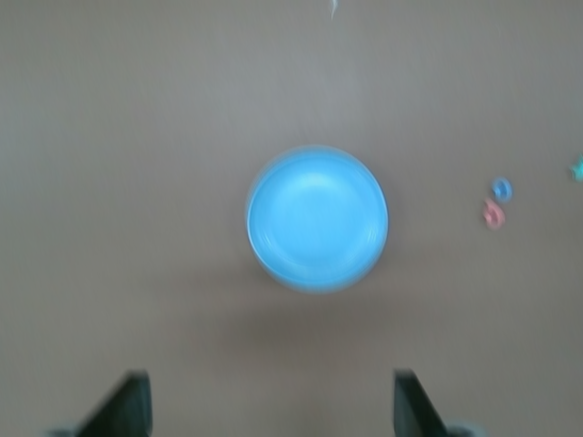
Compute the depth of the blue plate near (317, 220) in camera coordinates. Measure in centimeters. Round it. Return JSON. {"result_cm": 60}
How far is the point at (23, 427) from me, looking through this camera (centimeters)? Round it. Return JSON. {"result_cm": 66}
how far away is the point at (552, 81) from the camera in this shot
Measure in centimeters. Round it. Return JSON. {"result_cm": 57}
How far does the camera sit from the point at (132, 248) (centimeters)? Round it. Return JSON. {"result_cm": 62}
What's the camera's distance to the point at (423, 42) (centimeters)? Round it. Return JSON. {"result_cm": 57}
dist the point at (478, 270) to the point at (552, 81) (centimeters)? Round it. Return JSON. {"result_cm": 29}
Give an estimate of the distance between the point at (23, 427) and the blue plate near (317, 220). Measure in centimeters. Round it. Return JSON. {"result_cm": 57}
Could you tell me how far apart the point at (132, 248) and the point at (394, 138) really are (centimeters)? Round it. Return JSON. {"result_cm": 42}
